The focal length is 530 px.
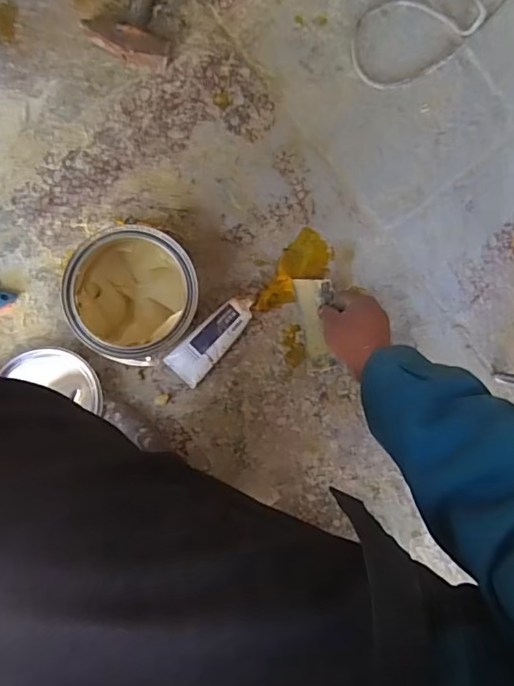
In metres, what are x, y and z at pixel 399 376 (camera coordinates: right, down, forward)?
(0.137, 0.031, 0.520)

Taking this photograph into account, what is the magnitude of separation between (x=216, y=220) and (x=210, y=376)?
222mm

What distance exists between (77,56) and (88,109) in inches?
3.08

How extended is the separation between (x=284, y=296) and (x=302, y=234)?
9.4cm

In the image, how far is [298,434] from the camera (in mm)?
765

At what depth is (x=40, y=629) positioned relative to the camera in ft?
0.803

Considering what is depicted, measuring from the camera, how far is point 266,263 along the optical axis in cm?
75.7

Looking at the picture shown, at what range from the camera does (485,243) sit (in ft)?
2.643

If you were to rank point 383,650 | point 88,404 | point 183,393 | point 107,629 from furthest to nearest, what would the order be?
point 183,393 > point 88,404 > point 383,650 > point 107,629

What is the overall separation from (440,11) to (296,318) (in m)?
0.526

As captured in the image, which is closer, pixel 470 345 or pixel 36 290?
pixel 36 290

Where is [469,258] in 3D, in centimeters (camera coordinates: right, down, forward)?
(31.8, -13.0, 80.2)

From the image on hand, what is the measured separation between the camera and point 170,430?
2.421 feet

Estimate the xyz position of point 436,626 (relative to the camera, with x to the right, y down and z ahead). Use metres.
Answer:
(0.105, 0.165, 0.322)

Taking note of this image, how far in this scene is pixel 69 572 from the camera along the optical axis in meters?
0.251

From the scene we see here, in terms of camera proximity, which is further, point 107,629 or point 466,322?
point 466,322

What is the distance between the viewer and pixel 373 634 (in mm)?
307

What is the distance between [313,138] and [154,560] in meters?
0.661

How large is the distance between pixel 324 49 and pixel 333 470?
0.621 meters

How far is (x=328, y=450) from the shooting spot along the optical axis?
77.1 centimetres

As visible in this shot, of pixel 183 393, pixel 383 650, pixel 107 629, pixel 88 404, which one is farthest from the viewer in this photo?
pixel 183 393

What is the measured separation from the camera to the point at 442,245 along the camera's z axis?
79.9 centimetres

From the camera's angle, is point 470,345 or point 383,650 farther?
point 470,345
